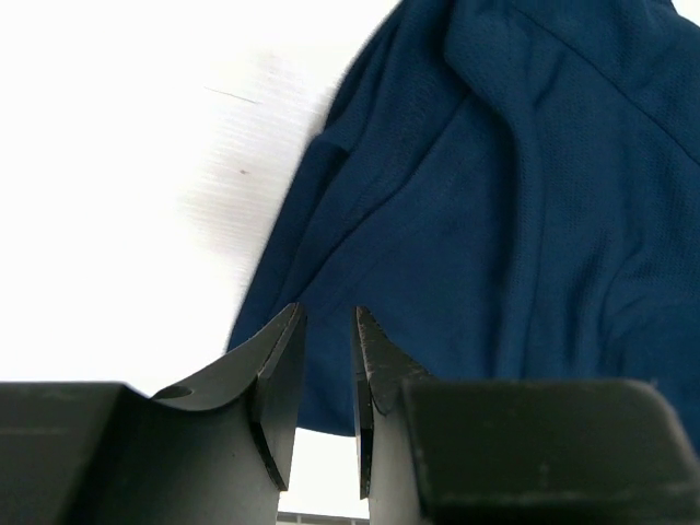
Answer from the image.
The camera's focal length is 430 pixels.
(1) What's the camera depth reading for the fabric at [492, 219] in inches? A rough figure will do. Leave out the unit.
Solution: 8
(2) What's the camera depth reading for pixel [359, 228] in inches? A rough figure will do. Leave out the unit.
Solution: 8
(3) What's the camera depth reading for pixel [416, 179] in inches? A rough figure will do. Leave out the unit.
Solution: 7
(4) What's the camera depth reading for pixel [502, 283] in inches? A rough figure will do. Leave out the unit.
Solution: 9
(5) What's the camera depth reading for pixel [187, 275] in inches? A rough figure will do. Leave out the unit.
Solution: 8
